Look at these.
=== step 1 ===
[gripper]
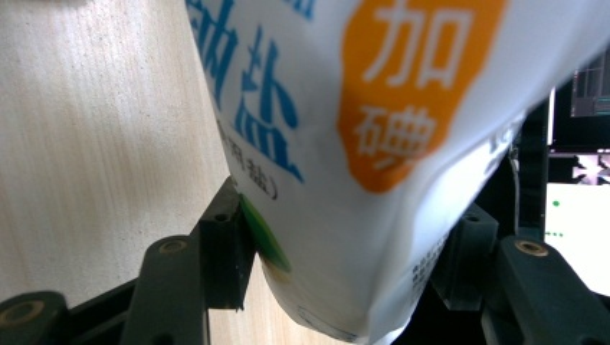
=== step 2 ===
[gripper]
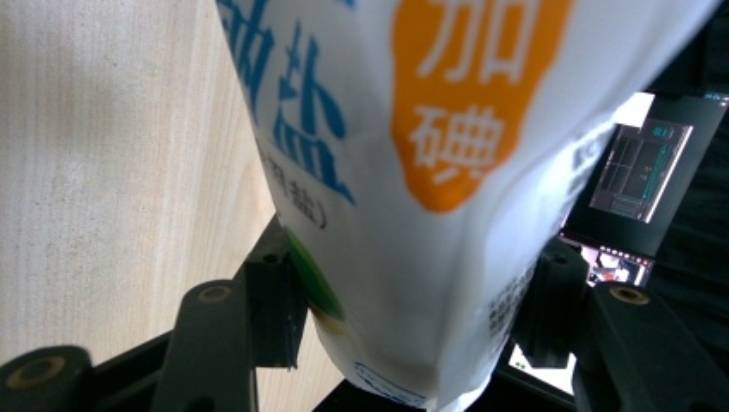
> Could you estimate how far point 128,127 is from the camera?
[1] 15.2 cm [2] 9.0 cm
1
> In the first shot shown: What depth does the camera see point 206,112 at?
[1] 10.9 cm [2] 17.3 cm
2
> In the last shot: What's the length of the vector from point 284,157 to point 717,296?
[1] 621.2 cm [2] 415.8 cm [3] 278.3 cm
3
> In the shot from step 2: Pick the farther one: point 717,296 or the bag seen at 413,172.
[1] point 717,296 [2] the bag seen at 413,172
1
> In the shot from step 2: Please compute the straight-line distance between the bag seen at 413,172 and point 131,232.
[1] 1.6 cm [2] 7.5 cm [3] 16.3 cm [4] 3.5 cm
3
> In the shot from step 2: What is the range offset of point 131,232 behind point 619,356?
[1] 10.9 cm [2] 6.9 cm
1
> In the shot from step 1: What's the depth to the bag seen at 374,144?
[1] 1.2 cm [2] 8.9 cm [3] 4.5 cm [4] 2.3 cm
3
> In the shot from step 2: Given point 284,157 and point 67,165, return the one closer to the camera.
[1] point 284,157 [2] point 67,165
1
